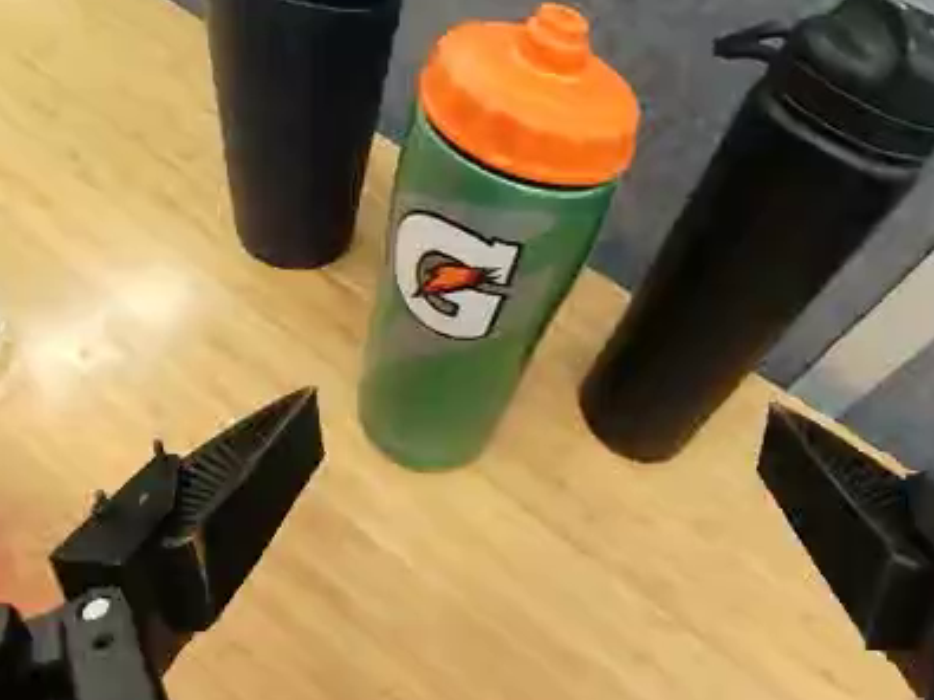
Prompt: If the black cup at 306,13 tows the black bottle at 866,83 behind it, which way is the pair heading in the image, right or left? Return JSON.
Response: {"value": "left"}

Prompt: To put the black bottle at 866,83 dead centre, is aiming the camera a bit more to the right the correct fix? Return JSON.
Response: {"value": "yes"}

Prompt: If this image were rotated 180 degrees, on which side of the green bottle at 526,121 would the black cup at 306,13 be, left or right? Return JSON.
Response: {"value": "right"}

